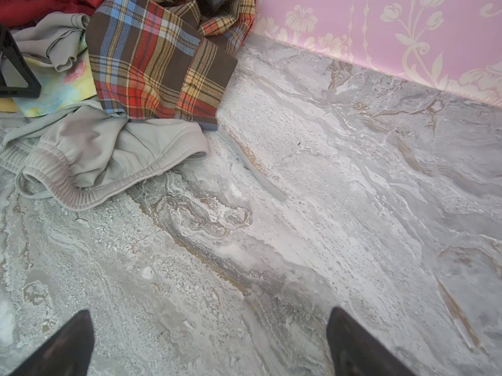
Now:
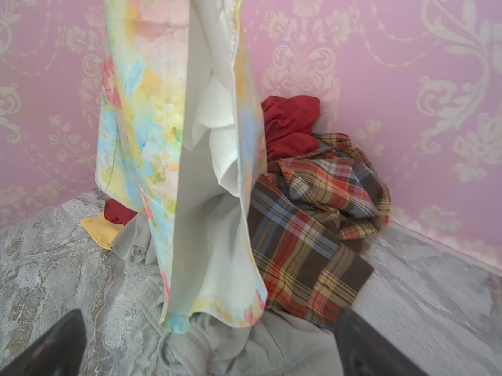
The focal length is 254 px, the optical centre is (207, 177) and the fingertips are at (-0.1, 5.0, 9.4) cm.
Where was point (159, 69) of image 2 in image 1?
out of view
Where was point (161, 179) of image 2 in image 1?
out of view
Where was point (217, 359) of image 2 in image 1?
[81, 171]
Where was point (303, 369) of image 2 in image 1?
[169, 154]
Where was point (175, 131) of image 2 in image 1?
out of view
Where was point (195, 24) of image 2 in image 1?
out of view
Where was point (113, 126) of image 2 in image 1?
out of view
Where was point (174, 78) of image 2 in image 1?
out of view
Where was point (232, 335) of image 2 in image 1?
[94, 145]
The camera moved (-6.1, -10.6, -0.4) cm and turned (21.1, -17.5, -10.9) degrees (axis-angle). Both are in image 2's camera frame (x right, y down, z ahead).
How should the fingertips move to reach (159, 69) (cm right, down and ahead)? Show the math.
Same point in image 1: out of view, so can't triangulate
Estimated depth ≈ 16.1 cm
Right of the camera ≈ -3.0 cm
Down from the camera ≈ -6.5 cm
Offset = (right, down, depth) - fingertips = (-3.0, -6.5, 16.1) - (-0.1, 5.0, 9.4) = (-2.9, -11.5, 6.7) cm
Between the fingers? no
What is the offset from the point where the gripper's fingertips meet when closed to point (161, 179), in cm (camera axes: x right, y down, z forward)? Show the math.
Same point in image 1: out of view, so can't triangulate
Estimated depth ≈ 18.7 cm
Right of the camera = (x - centre x) * depth / focal length = (161 - 207) * 18.7 / 254 = -3.4 cm
Down from the camera = (y - centre y) * depth / focal length = (179 - 177) * 18.7 / 254 = 0.1 cm
Offset = (right, down, depth) - fingertips = (-3.4, 0.1, 18.7) - (-0.1, 5.0, 9.4) = (-3.3, -4.9, 9.3) cm
Between the fingers? no
